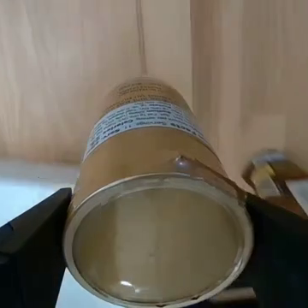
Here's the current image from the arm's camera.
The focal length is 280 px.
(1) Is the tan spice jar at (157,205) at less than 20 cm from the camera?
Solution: Yes
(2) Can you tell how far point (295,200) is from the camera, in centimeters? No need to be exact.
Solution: 24 cm
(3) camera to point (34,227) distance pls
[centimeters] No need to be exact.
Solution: 7 cm
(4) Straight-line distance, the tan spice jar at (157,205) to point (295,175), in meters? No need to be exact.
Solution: 0.22 m
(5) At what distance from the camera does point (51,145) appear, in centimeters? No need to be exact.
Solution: 27 cm
